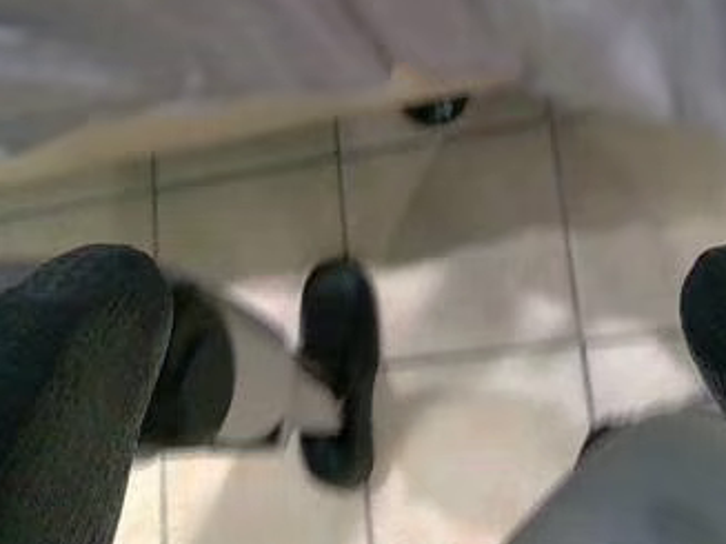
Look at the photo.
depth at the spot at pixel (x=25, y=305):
8 centimeters.
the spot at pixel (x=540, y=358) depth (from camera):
70 centimeters.
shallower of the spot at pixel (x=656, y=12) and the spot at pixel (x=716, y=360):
The spot at pixel (x=716, y=360).
